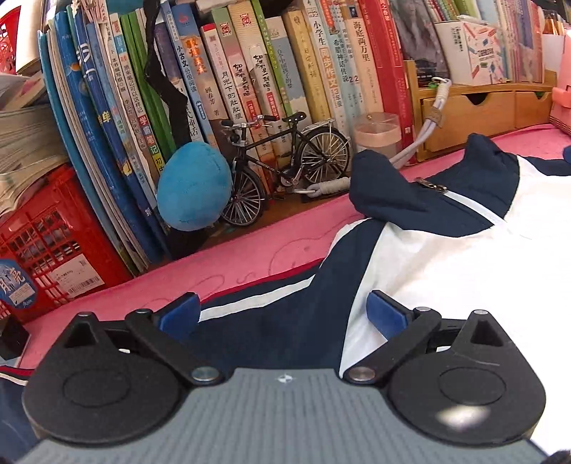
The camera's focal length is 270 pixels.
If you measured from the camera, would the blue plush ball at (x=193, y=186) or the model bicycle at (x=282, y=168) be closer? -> the blue plush ball
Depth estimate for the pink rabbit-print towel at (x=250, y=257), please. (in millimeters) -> The pink rabbit-print towel at (x=250, y=257) sits about 226 millimeters away.
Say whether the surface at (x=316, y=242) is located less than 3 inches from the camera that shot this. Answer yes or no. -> no
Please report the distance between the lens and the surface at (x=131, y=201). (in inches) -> It's about 8.8 inches away.
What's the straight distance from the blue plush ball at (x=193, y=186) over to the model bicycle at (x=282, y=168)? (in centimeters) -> Somewhere around 10.7 centimeters.
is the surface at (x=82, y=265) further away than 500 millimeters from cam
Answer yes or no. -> no
